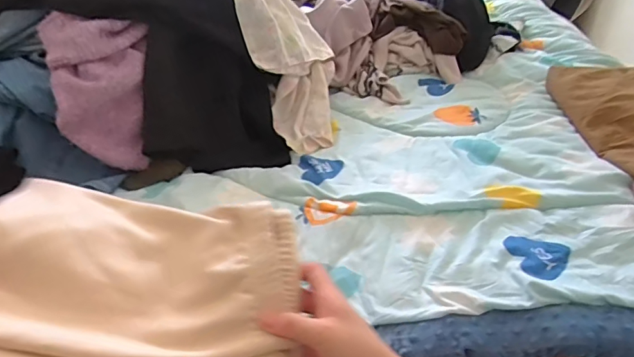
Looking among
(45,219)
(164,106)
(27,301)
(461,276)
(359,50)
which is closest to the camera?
(27,301)

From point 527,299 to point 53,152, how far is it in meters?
0.78

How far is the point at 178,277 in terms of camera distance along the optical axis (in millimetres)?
429

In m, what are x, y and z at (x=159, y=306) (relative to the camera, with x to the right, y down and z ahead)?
(-0.140, 0.115, 0.415)

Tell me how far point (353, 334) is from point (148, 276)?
196 mm

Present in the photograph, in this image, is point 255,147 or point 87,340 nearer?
point 87,340

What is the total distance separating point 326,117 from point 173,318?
1.882 feet

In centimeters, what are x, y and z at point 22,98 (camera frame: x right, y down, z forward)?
(-47.4, -12.7, 78.1)

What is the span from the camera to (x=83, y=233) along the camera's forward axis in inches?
16.82

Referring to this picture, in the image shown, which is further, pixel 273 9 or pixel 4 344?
pixel 273 9

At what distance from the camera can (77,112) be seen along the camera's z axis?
29.96 inches

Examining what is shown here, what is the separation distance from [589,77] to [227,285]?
0.83 m

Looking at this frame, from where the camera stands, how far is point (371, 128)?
3.031 feet

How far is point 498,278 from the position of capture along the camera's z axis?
22.43 inches

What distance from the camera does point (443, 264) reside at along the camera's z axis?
60.6 cm

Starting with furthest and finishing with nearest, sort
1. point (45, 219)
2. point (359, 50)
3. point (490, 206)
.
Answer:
point (359, 50), point (490, 206), point (45, 219)

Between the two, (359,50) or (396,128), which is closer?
(396,128)

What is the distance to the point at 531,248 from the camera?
0.61 meters

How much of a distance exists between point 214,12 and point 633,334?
77.6cm

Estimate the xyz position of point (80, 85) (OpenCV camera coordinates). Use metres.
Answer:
(-0.368, -0.142, 0.752)

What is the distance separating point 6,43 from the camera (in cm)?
81.2

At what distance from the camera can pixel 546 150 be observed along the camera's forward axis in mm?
792

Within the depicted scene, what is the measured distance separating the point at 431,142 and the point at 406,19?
16.07 inches
